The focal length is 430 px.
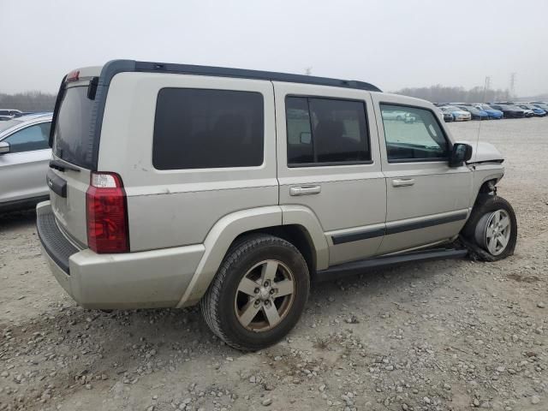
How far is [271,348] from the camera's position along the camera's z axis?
10.1 ft

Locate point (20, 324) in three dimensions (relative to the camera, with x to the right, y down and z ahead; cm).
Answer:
(-202, 95, 340)

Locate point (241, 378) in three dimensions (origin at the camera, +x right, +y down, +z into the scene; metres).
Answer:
(-0.21, 1.11, 2.73)

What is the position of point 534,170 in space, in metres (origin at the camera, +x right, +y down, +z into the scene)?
(6.59, -0.88, 10.75)

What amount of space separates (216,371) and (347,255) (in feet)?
4.47

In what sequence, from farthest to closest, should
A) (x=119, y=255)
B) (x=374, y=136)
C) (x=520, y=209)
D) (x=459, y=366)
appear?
1. (x=520, y=209)
2. (x=374, y=136)
3. (x=459, y=366)
4. (x=119, y=255)

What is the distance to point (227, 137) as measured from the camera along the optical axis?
2.75 m

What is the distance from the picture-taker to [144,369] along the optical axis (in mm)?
2832

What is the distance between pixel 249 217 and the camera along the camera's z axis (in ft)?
9.12

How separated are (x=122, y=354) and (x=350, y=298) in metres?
1.97

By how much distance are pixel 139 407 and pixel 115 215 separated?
3.70ft

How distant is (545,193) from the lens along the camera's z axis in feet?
26.1

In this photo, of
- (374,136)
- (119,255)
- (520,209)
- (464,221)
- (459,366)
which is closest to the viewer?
(119,255)

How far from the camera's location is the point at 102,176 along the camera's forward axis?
2.37 meters

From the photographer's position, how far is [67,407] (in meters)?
2.47

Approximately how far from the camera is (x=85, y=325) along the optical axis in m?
3.38

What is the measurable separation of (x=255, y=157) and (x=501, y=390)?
2.13 m

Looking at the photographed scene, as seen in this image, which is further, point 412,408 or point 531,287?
point 531,287

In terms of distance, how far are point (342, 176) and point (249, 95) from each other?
0.96 metres

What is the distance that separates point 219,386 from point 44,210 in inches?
83.3

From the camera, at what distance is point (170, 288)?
261 cm

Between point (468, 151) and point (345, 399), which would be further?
point (468, 151)

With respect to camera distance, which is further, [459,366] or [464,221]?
[464,221]
